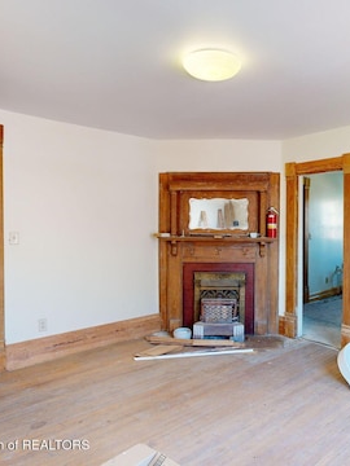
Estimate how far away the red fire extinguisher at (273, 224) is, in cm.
425.0
